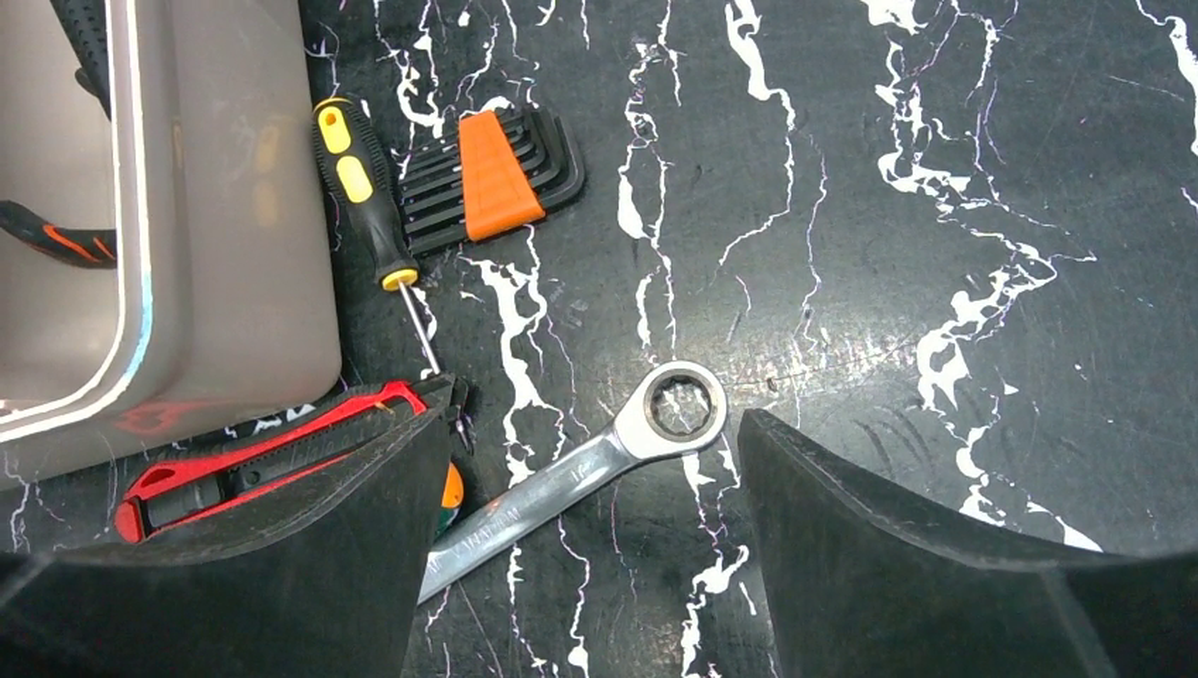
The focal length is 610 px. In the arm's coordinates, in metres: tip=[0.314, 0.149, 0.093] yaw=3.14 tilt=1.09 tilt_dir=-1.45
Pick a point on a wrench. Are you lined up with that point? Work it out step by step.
Wrench: pixel (635, 441)
Where the gripper would land if lowered straight down: (637, 438)
Offset right in the picture ≈ -0.001 m
Offset up in the picture ≈ -0.001 m
Picture right, in the arm's axes = (cos(yaw), sin(yaw)) = (cos(3.14), sin(3.14)) = (-1.000, 0.002)
Picture up, in the arm's axes = (-sin(yaw), cos(yaw)) = (-0.002, -1.000)
Move = offset right × picture right + offset up × picture up = -0.001 × (-1.000, 0.002) + (-0.001) × (-0.002, -1.000) = (0.001, 0.001) m
New position = tip + move = (0.314, 0.149) + (0.001, 0.001) = (0.315, 0.150) m
Distance to move = √(0.001² + 0.001²) = 0.001 m
Lined up (within 0.02 m)? 0.001 < 0.02, so yes
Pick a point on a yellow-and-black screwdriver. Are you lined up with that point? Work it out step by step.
Yellow-and-black screwdriver: pixel (351, 161)
Where the gripper would land if lowered straight down: (637, 438)
Offset right in the picture ≈ -0.111 m
Offset up in the picture ≈ 0.111 m
Picture right, in the arm's axes = (cos(yaw), sin(yaw)) = (cos(3.14), sin(3.14)) = (-1.000, 0.002)
Picture up, in the arm's axes = (-sin(yaw), cos(yaw)) = (-0.002, -1.000)
Move = offset right × picture right + offset up × picture up = -0.111 × (-1.000, 0.002) + 0.111 × (-0.002, -1.000) = (0.111, -0.111) m
New position = tip + move = (0.314, 0.149) + (0.111, -0.111) = (0.425, 0.038) m
Distance to move = √(0.111² + (-0.111)²) = 0.157 m
Lined up (within 0.02 m)? 0.157 ≥ 0.02, so no
